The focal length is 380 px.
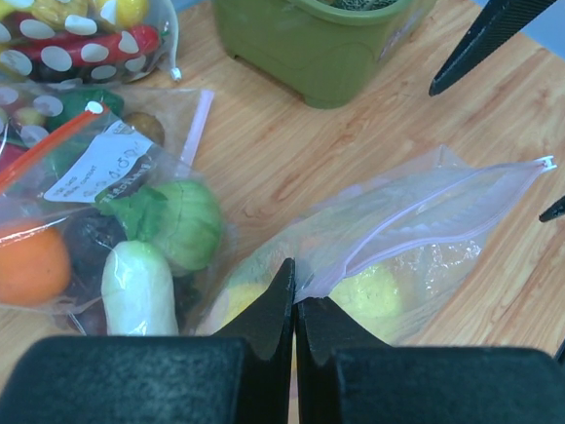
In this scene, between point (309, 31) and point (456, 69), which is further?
point (309, 31)

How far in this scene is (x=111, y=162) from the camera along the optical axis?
0.363 m

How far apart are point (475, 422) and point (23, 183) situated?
0.402 metres

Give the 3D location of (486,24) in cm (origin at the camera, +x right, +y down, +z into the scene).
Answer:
(8.3, -7.6, 15.2)

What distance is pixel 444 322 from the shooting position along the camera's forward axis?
41.9cm

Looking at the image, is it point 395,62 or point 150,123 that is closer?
point 150,123

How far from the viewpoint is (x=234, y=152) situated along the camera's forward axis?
502 millimetres

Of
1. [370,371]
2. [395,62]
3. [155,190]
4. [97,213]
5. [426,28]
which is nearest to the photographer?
[370,371]

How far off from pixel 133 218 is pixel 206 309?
14.3 cm

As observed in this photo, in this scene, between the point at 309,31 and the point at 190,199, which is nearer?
the point at 190,199

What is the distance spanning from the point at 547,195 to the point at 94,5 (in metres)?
0.609

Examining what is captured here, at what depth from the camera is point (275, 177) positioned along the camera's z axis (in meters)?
0.489

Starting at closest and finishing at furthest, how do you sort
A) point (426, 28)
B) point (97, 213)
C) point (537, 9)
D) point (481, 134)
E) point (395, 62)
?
point (537, 9)
point (97, 213)
point (481, 134)
point (395, 62)
point (426, 28)

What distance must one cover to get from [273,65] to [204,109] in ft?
0.367

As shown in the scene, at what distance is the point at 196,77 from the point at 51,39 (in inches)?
7.28

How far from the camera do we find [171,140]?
47.8cm

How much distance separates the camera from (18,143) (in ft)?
1.234

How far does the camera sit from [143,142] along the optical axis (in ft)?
1.284

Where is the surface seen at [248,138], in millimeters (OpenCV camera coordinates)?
(-44, -97, 513)

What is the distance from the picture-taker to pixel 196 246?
1.175 ft

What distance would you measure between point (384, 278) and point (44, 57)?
0.450 meters

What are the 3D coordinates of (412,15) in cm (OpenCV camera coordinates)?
(17.2, -26.0, 49.8)

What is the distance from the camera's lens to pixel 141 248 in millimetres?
310
